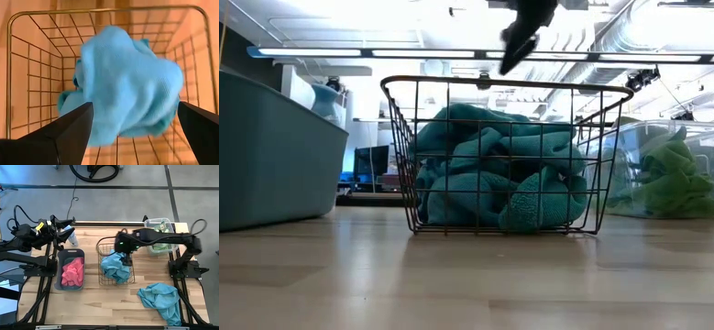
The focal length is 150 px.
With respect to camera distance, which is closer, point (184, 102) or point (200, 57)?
point (184, 102)

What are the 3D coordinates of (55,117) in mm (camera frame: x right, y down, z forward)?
(-112, 75, 323)

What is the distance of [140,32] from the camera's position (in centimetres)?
32.6

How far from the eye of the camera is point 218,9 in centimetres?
31.9

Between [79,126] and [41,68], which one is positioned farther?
[41,68]

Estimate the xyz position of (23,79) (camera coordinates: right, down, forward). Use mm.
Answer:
(-183, -5, 335)

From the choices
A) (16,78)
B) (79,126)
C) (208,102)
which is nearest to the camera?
(79,126)

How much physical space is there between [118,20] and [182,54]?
16.5 centimetres

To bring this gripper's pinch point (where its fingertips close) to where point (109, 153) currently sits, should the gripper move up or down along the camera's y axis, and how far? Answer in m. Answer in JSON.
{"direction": "down", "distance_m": 0.128}

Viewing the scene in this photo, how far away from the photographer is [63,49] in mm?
335

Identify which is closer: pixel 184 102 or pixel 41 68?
pixel 184 102

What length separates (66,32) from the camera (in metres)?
0.34

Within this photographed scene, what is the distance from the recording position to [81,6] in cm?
34.1

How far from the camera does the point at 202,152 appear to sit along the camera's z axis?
0.245ft

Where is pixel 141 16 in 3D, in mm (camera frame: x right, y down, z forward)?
(73, -150, 329)

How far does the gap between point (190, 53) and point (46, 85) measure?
1.068ft

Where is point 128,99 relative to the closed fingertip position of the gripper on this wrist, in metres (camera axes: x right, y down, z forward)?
(0.001, 0.001, 0.056)

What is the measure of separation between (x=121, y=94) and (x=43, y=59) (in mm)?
242

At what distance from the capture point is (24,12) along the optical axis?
21.8cm

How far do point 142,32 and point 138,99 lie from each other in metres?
0.21

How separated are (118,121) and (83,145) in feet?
0.27

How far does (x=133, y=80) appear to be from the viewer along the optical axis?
16.2 centimetres

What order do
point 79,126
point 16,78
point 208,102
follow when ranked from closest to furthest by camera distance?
point 79,126
point 208,102
point 16,78

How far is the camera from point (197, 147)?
79mm

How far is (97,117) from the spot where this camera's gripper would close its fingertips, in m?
0.08

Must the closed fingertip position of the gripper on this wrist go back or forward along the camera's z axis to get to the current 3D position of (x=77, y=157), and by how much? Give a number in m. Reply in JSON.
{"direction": "back", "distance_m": 0.026}
